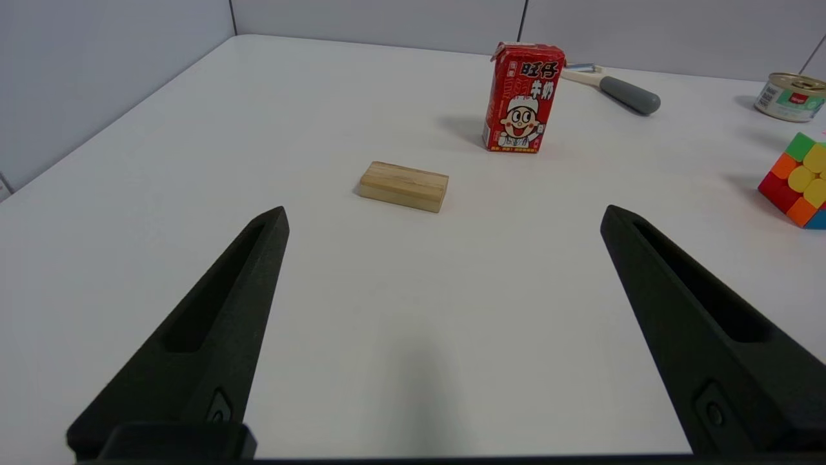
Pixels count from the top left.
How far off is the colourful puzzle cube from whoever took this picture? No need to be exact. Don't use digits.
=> Thirty-three centimetres
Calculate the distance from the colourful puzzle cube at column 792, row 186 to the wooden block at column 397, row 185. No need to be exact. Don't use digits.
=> Thirty-two centimetres
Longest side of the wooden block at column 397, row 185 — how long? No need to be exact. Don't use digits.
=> Six centimetres
